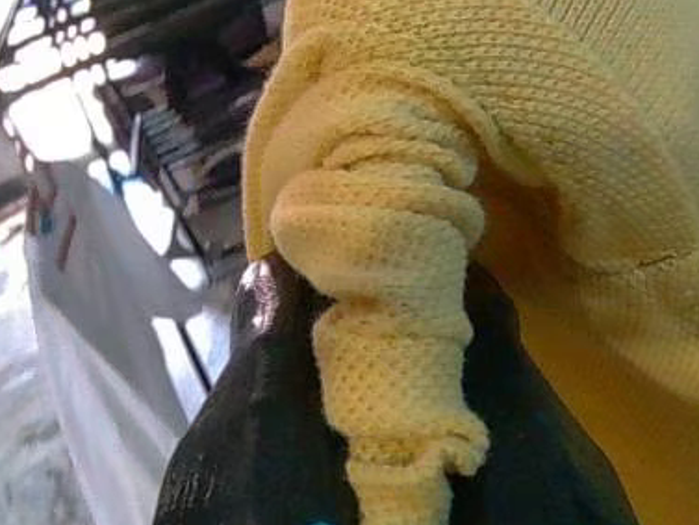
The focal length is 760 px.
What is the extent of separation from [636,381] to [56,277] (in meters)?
0.739

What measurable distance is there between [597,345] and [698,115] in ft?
0.096

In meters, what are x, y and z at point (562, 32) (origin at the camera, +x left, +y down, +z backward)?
(-0.021, -0.023, -0.074)

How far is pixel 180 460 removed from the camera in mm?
66

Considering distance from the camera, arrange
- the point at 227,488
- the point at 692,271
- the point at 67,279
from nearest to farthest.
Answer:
the point at 227,488, the point at 692,271, the point at 67,279

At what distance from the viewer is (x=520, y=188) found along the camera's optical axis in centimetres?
8.0

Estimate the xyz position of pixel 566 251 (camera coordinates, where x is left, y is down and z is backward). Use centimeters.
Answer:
(-2.4, -0.1, -8.4)

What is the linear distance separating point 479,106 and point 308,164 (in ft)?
0.054

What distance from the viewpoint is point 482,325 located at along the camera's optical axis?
73 mm

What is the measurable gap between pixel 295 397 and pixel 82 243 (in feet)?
2.650

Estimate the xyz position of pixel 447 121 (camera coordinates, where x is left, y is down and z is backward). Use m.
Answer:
(-0.009, -0.013, -0.068)

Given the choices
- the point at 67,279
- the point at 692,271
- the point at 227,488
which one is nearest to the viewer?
the point at 227,488

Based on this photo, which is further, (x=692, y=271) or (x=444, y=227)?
(x=692, y=271)

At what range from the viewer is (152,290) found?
0.945 meters

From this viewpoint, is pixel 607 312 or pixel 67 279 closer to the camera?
pixel 607 312

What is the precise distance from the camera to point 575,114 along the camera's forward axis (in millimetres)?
71

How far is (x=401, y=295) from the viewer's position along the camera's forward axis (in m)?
0.062

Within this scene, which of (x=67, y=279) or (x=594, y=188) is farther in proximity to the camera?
(x=67, y=279)

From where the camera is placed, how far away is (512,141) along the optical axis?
2.83 inches

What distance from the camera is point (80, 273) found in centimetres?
79.5

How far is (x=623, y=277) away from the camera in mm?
85

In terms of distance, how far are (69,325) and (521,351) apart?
71.2 cm

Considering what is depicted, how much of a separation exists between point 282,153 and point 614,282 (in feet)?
0.132
